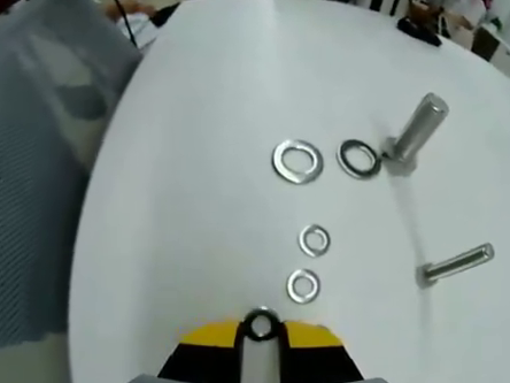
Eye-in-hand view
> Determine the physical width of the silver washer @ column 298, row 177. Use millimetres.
I'd say 35 mm.
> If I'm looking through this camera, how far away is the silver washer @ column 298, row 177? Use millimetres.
About 157 mm.
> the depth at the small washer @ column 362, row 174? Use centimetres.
It's roughly 15.8 cm from the lens.
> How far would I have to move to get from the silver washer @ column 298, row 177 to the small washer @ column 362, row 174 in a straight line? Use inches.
approx 1.9 in
